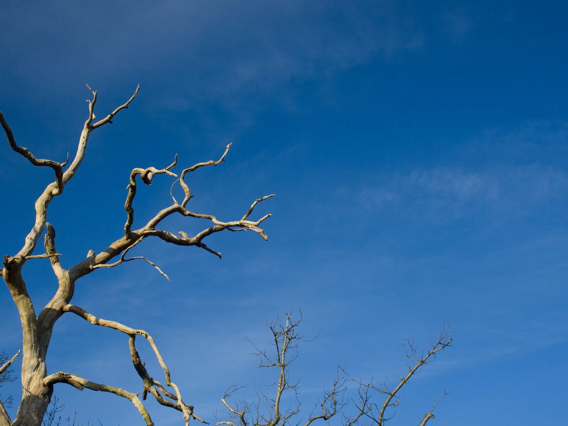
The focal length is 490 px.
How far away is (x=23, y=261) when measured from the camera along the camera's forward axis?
6224 millimetres

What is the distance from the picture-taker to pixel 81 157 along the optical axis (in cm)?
791

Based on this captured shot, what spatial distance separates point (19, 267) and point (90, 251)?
1.34 m

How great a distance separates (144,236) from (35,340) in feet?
6.84

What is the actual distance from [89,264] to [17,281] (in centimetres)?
112

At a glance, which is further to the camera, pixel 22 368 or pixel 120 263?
pixel 120 263

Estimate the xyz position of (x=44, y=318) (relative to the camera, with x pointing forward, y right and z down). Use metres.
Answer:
(6.52, -3.22, 1.40)

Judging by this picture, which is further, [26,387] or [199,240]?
[199,240]

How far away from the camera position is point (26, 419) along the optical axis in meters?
5.70

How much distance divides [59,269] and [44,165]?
4.89 feet

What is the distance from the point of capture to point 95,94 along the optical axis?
8.09m

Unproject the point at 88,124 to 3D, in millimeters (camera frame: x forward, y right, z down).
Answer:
(8121, -3273, -1473)

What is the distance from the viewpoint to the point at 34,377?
237 inches

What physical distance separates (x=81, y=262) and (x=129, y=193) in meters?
1.28

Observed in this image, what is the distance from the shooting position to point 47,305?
6.71 meters

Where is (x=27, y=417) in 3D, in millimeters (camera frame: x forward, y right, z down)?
(5716, -3030, 2397)

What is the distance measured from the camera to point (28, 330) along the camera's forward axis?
20.5 ft

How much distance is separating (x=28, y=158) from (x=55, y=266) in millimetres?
1616

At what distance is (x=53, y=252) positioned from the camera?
7014mm

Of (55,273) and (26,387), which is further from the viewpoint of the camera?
(55,273)

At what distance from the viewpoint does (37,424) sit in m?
5.77
